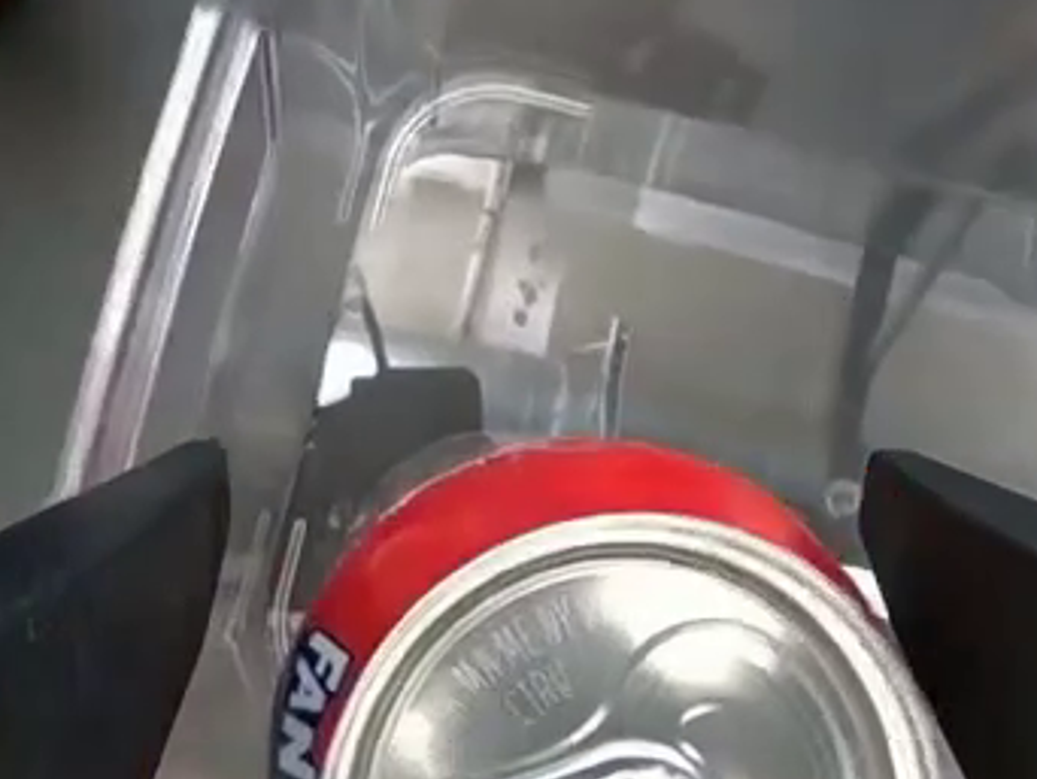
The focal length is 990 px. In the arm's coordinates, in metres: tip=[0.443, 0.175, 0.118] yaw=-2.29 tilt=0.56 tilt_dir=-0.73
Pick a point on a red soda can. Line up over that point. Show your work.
Red soda can: at (604, 683)
Spot straight below the gripper: (552, 494)
Error right in the picture ~ 0.001 m
Error up in the picture ~ -0.015 m
Picture right, in the arm's axes = (cos(yaw), sin(yaw)) = (cos(-2.29), sin(-2.29)) = (-0.659, -0.752)
Picture up, in the arm's axes = (-sin(yaw), cos(yaw)) = (0.752, -0.659)
Move = error right * picture right + error up * picture up = 0.001 * (-0.659, -0.752) + (-0.015) * (0.752, -0.659) = (-0.012, 0.009) m
New position = tip + move = (0.443, 0.175) + (-0.012, 0.009) = (0.431, 0.184) m
Distance to move = sqrt((-0.012)**2 + 0.009**2) = 0.015 m
Lined up to begin with (within 0.02 m)? 0.015 < 0.02, so yes
